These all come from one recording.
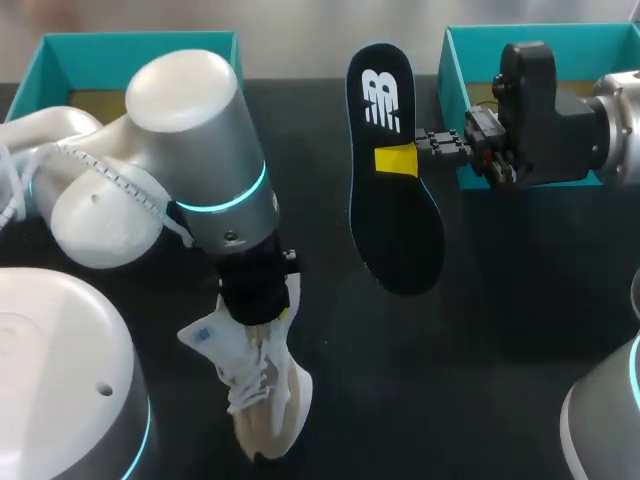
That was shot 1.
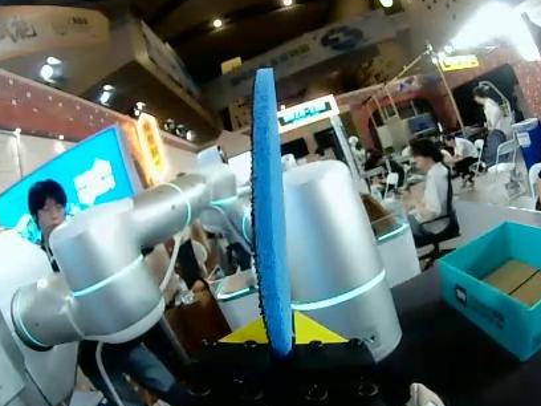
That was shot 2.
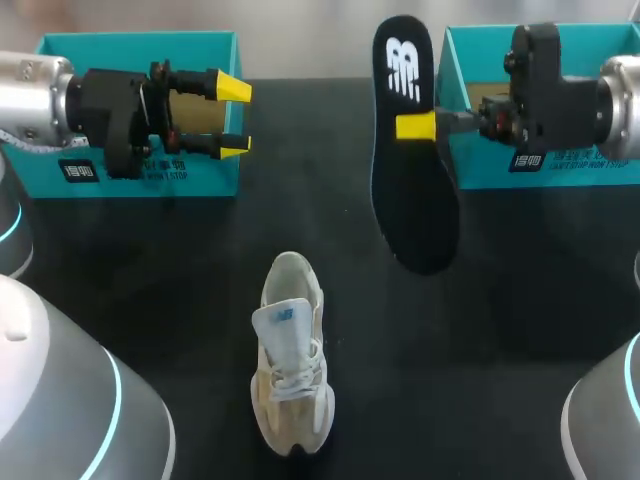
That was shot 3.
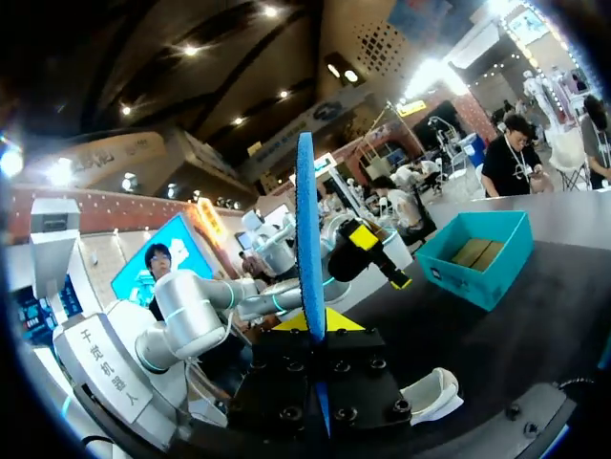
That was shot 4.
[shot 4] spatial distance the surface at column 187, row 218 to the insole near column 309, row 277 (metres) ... 1.62
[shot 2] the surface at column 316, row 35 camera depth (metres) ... 5.95
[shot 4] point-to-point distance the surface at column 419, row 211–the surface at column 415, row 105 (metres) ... 4.63
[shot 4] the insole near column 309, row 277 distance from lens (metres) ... 0.08
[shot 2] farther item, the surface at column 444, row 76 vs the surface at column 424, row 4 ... surface at column 444, row 76
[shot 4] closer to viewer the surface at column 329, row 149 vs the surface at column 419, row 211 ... surface at column 419, row 211
